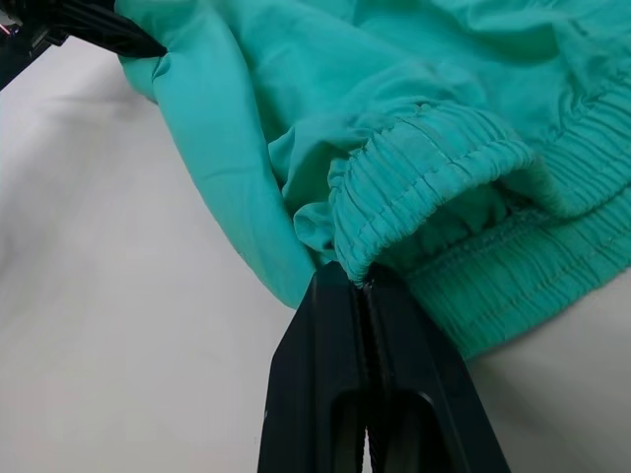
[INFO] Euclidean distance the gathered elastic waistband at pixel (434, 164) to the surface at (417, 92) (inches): 1.6
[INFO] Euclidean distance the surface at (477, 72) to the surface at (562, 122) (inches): 1.0
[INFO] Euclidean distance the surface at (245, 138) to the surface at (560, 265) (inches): 4.2
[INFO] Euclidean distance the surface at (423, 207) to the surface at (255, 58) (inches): 5.2
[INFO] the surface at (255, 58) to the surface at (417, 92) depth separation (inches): 2.6
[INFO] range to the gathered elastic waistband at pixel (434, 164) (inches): 2.9
